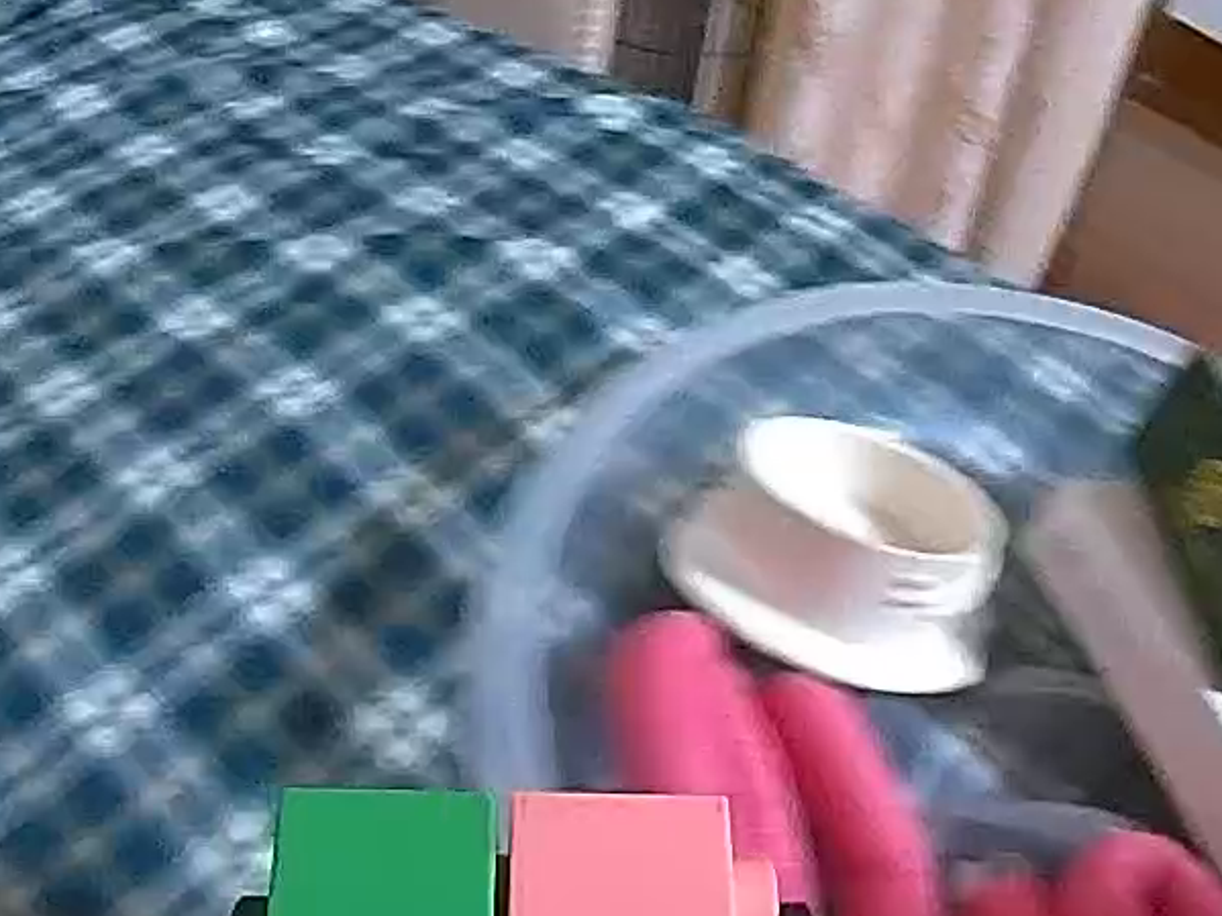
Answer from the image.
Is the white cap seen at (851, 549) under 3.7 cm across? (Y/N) N
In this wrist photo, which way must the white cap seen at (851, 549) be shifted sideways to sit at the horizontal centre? Left
